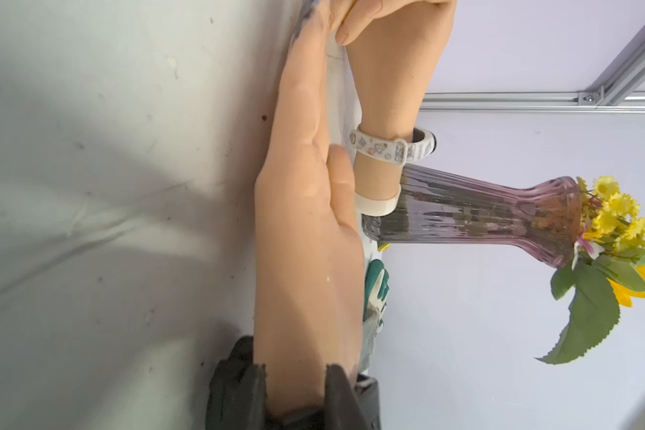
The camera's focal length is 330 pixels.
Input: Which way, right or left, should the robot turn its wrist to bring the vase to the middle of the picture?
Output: right
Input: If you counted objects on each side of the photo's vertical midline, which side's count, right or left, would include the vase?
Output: right
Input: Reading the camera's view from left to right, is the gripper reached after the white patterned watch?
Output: no
